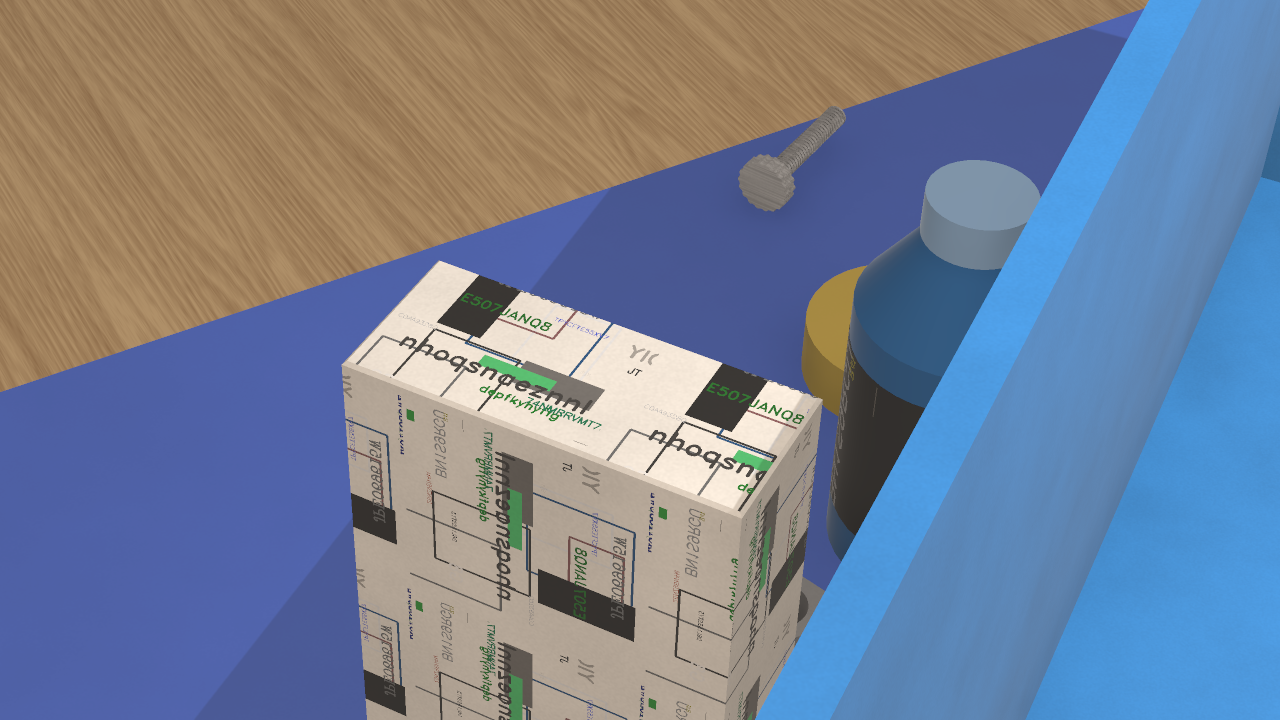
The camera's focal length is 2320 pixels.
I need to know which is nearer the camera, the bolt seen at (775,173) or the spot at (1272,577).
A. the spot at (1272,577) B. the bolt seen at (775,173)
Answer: A
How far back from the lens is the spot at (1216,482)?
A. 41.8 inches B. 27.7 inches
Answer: B
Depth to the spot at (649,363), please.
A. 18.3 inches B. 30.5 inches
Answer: A
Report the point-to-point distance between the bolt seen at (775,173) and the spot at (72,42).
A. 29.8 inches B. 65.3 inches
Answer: B
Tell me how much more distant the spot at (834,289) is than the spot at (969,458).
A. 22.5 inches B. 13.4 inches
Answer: B
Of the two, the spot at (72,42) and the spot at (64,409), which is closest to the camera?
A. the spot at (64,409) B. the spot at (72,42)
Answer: A
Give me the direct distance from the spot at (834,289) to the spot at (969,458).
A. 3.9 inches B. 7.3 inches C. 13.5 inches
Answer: C
